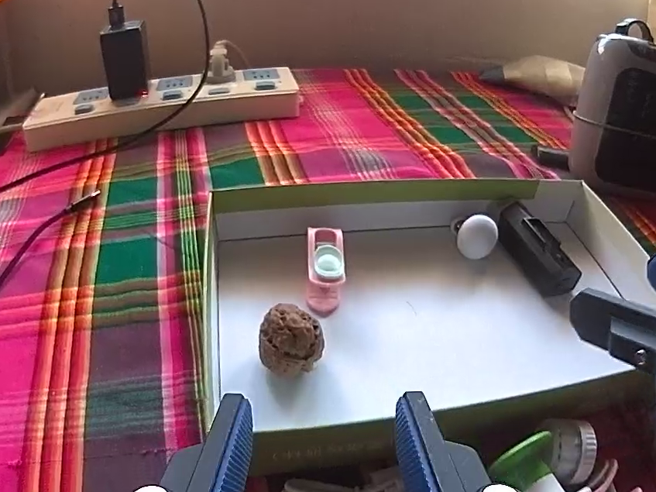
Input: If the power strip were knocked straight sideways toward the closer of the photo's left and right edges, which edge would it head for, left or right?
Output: left
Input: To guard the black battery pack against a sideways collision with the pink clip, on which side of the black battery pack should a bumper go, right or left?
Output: left
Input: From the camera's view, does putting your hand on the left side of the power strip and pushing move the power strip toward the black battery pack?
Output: yes
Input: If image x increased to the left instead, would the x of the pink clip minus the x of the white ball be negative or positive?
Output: positive
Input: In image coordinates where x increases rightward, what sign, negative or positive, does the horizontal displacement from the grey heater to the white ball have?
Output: negative
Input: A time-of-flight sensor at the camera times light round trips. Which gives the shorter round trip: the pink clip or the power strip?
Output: the pink clip
